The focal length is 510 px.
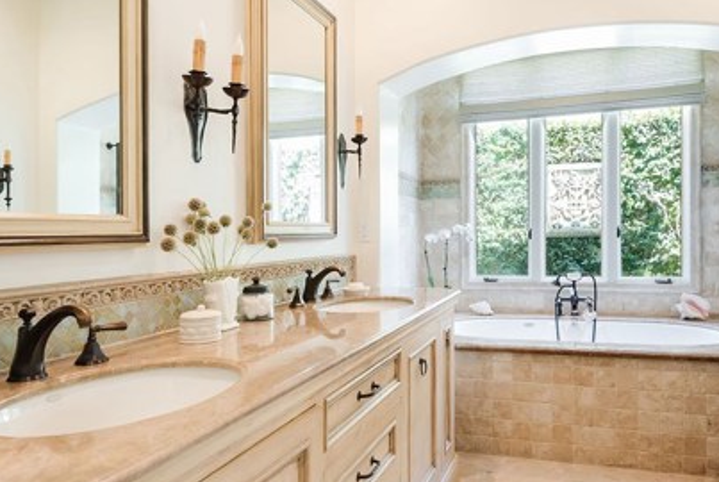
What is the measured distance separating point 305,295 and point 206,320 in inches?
29.5

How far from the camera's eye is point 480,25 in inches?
101

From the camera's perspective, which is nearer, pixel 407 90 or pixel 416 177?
pixel 407 90

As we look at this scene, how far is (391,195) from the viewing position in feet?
9.66

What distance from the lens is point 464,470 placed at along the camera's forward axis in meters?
2.55

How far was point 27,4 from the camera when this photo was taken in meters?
1.19

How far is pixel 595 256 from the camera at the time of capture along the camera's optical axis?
3.89 meters

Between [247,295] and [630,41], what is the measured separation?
7.56 feet

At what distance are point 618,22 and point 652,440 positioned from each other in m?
2.04

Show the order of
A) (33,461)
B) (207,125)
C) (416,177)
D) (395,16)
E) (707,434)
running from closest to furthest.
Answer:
(33,461) → (207,125) → (707,434) → (395,16) → (416,177)

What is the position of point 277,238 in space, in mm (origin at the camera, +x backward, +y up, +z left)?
(-2066, 12, 312)

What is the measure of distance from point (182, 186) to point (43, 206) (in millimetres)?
455

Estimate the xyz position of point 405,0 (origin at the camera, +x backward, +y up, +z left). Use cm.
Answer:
(-276, 130, -26)

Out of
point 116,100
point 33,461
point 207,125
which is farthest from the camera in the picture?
point 207,125

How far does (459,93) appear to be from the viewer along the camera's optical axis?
4.21 m

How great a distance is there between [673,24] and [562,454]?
218 centimetres

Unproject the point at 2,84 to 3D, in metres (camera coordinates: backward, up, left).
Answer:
(-1.14, 0.32, 0.73)

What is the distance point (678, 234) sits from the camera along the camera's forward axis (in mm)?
3618

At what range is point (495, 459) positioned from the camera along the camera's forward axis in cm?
265

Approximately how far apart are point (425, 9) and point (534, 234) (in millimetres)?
2097

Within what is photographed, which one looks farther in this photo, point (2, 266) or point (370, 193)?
point (370, 193)

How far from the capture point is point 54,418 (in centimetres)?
102

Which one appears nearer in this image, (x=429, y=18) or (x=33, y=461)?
(x=33, y=461)
